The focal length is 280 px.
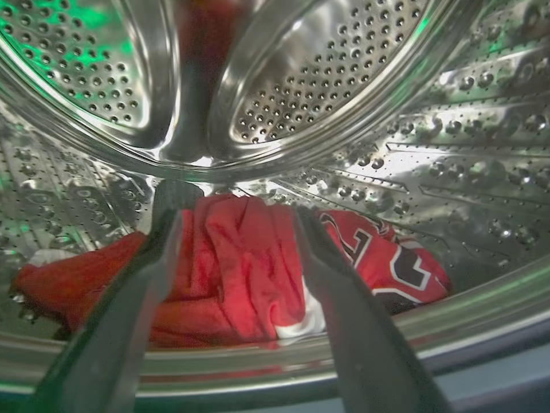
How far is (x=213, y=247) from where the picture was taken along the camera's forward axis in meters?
0.219

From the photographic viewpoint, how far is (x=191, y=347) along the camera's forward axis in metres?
0.162

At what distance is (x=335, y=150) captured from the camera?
38.9cm

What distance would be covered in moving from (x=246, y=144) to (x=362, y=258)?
9.55 inches

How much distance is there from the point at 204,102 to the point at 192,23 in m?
0.089

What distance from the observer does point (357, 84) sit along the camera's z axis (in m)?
0.358

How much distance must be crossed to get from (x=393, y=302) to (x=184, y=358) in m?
0.134

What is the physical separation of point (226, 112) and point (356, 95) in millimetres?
167

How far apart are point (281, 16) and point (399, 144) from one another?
7.84 inches

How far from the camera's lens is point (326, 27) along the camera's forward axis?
12.04 inches

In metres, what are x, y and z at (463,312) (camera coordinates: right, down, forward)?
(0.098, 0.056, 0.158)

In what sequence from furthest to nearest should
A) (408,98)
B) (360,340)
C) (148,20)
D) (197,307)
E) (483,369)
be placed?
(408,98), (148,20), (197,307), (483,369), (360,340)

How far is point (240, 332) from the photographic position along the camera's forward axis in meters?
0.177

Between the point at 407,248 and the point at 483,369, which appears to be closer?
the point at 483,369

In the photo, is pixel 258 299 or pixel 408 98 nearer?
pixel 258 299

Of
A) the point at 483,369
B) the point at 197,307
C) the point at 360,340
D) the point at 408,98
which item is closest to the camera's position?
the point at 360,340

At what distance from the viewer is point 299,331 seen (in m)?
0.180

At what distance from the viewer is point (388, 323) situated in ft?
0.215

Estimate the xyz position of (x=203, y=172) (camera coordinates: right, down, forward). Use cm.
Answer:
(-9.8, -4.6, 37.8)

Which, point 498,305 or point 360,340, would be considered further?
point 498,305

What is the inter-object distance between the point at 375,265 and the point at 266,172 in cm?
22.0

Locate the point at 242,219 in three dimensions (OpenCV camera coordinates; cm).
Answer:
(-2.8, 1.1, 23.8)

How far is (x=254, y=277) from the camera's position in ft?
0.666
